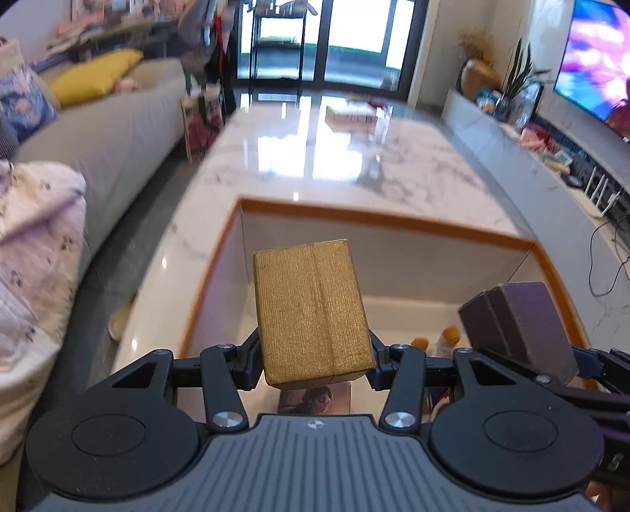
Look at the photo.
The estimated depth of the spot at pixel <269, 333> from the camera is 10.2cm.
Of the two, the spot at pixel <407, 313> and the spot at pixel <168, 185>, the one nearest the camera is the spot at pixel <407, 313>.
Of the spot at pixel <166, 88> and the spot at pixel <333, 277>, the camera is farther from the spot at pixel <166, 88>.
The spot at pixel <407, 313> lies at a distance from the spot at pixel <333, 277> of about 17.4cm.
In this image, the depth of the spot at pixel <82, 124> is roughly 56.9cm.
